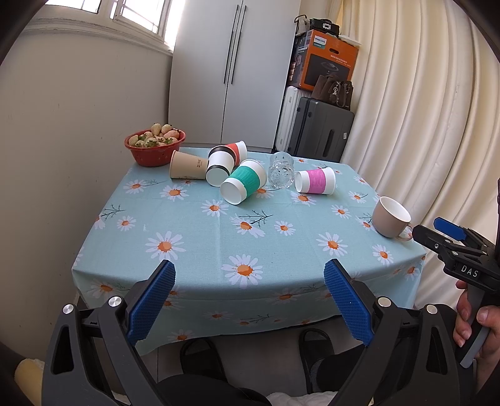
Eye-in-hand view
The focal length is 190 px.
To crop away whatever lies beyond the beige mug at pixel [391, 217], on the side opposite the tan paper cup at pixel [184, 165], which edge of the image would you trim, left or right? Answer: right
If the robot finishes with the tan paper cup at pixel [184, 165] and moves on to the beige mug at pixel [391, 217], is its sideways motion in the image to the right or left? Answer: right
